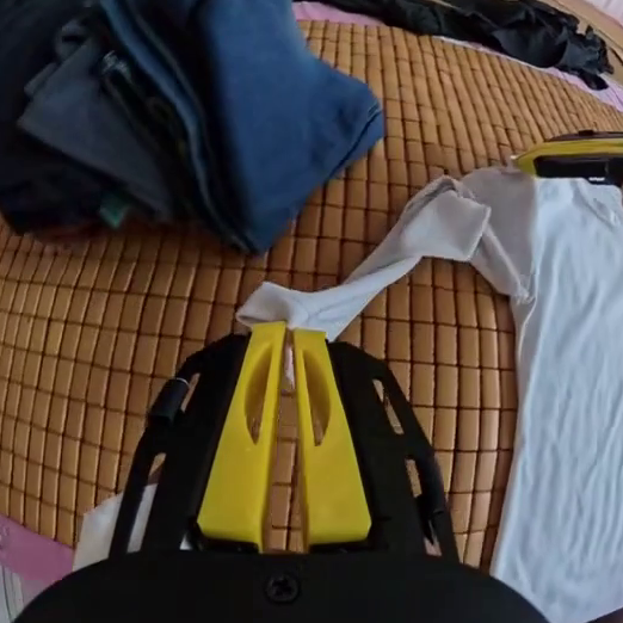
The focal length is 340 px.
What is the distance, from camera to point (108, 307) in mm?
367

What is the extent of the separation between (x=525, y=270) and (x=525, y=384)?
154mm

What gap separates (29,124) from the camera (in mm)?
193

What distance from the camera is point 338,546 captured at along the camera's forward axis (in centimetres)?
5.8

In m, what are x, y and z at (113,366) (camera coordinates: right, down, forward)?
(-0.229, 0.063, 0.347)

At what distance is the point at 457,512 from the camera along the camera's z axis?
316 mm

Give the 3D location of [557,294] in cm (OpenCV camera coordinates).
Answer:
(34.6, -2.7, 40.1)

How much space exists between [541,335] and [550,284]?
8.2 centimetres

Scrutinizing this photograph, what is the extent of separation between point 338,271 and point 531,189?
34.6cm

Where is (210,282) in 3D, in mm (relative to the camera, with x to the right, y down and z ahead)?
(-117, -35, 381)

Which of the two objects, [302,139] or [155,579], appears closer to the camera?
[155,579]

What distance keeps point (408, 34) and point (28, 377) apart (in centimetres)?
91.5

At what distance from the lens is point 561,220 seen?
0.441 m

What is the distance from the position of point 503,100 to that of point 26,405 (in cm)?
92.0

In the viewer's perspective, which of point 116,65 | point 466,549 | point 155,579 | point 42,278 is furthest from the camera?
point 42,278

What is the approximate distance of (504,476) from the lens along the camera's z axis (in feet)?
1.091

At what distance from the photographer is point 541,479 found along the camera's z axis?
0.326m

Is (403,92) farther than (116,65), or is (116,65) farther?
(403,92)

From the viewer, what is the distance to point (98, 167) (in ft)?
0.820

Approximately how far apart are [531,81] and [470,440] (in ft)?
2.451

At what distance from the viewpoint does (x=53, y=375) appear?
33.9 cm

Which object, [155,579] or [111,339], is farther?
[111,339]

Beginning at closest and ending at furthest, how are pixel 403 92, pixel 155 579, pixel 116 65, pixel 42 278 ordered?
pixel 155 579
pixel 116 65
pixel 42 278
pixel 403 92
